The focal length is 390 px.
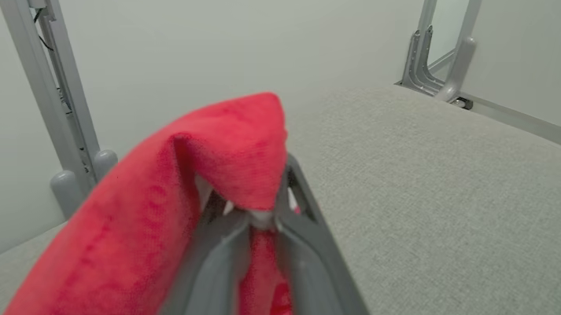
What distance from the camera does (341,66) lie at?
3.330 feet

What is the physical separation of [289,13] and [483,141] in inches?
18.11

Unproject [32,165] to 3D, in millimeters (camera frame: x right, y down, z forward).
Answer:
(-365, 12, 570)

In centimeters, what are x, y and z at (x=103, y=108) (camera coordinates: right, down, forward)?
(-28.1, -7.8, 61.0)

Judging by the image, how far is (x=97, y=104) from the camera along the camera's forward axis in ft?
1.963

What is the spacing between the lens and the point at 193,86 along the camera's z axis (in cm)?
71.5

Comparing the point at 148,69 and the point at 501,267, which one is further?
the point at 148,69

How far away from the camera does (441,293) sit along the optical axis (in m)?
0.314

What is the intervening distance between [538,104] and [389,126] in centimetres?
62.4

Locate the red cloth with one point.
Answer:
(144, 251)

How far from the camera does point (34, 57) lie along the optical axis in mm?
494

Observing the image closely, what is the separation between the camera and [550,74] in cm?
88.0

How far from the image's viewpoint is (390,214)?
37.9 cm

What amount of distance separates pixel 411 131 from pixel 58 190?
536 mm

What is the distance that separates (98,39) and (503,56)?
882mm

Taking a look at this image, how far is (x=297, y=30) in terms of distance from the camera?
0.830 meters

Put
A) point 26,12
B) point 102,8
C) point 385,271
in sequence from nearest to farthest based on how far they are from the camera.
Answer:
1. point 385,271
2. point 26,12
3. point 102,8

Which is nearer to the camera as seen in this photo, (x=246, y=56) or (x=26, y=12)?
(x=26, y=12)
